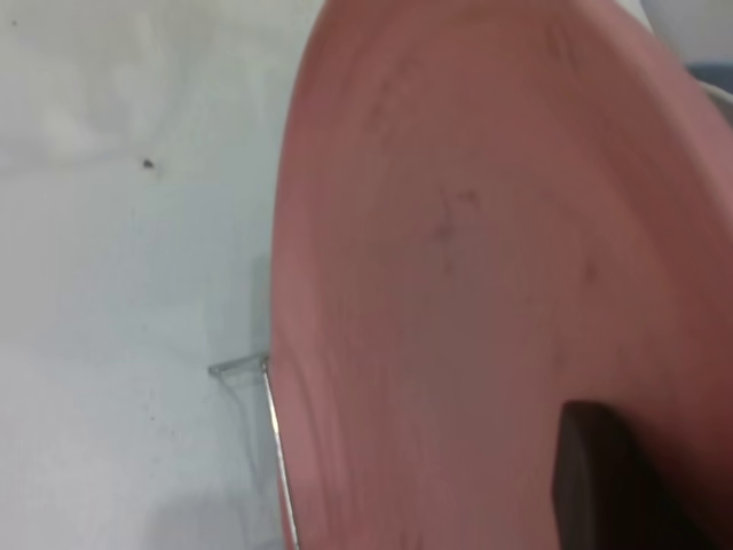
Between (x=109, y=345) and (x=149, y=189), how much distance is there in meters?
0.078

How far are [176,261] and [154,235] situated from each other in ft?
0.054

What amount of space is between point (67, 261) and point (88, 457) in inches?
3.44

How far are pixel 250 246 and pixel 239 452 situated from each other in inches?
3.86

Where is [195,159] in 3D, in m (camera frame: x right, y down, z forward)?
(-0.082, -0.060, 0.348)

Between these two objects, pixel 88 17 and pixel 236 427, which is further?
pixel 88 17

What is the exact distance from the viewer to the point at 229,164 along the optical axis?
352 millimetres

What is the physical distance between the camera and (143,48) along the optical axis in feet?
1.171

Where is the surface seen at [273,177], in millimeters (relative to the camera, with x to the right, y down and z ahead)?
(-45, -53, 357)

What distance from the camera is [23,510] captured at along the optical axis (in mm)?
283

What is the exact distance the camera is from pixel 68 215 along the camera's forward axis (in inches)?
12.67

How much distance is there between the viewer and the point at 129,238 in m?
0.327

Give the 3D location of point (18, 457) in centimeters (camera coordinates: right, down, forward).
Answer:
(-14.0, 7.3, 28.8)

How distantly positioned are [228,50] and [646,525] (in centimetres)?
33.8

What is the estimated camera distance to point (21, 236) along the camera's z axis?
0.313 meters

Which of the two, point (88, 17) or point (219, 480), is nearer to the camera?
point (219, 480)

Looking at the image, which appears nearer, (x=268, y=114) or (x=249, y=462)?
(x=249, y=462)

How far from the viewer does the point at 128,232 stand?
0.328 meters

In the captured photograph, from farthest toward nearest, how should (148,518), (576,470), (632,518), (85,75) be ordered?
(85,75) → (148,518) → (576,470) → (632,518)

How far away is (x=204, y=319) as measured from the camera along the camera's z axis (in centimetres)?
32.6

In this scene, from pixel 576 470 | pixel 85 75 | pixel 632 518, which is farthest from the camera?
pixel 85 75

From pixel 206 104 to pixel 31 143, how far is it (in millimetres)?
85

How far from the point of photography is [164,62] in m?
0.358
